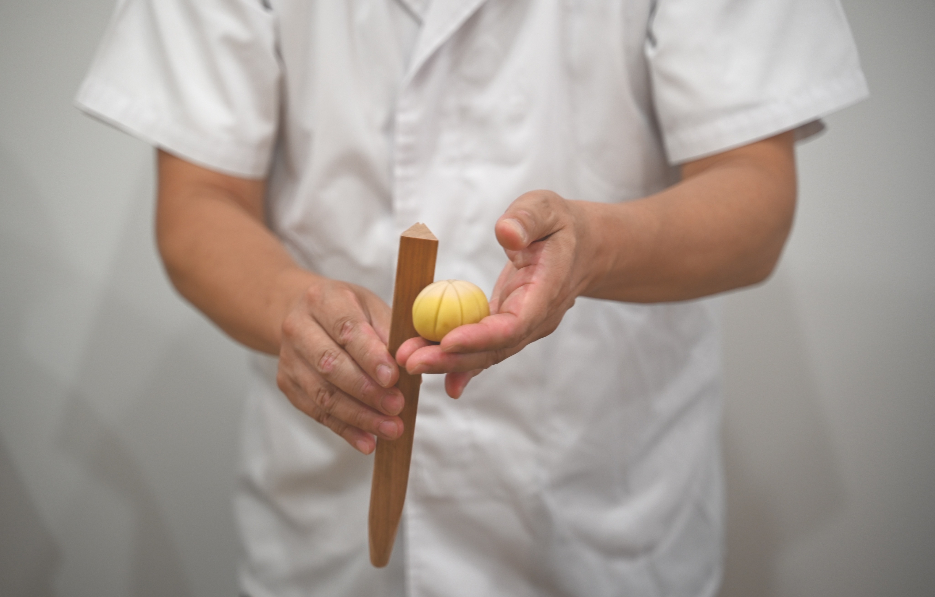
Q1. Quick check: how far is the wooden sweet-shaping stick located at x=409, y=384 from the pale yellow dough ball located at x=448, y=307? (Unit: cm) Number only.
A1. 6.5

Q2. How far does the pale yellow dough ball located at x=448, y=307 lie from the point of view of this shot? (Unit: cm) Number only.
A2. 37.9

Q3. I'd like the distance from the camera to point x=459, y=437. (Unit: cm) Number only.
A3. 57.0

